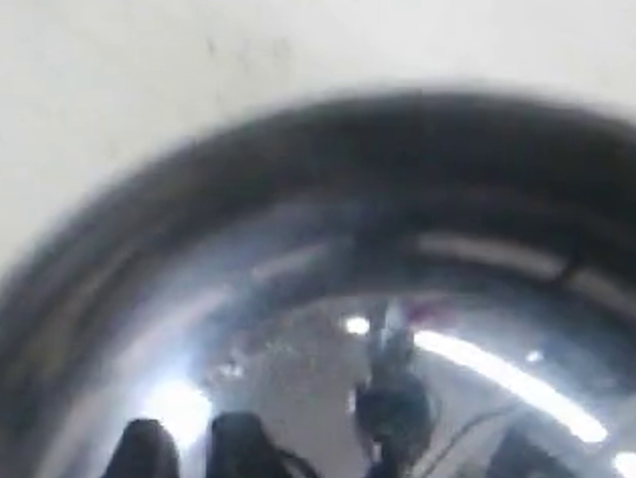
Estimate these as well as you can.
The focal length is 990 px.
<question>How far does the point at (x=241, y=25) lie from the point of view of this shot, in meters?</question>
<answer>0.220 meters</answer>
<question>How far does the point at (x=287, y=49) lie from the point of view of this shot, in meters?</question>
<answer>0.218 meters</answer>
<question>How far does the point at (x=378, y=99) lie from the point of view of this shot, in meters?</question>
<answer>0.213 meters</answer>
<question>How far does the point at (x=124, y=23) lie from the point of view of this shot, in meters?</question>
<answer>0.224 meters</answer>
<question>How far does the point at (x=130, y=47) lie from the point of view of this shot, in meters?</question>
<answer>0.223 meters</answer>
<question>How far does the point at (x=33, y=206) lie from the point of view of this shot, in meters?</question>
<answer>0.222 meters</answer>
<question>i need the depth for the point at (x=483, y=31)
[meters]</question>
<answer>0.213 meters</answer>
